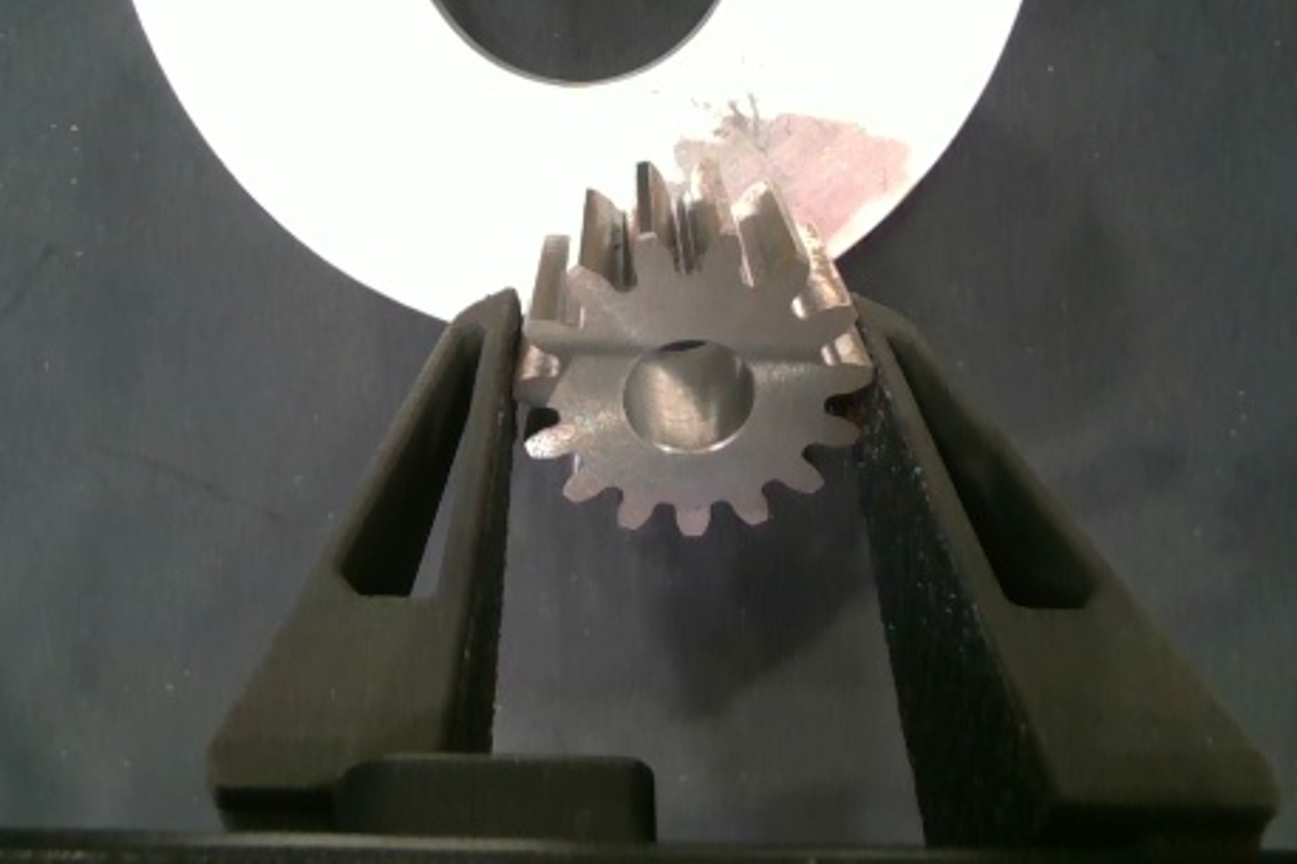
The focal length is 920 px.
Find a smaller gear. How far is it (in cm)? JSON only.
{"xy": [692, 389], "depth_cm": 11.4}
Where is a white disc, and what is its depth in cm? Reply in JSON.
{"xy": [287, 100], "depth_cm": 14.9}
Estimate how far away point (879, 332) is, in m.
0.11
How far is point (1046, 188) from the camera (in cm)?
16.2
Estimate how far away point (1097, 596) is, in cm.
7.7
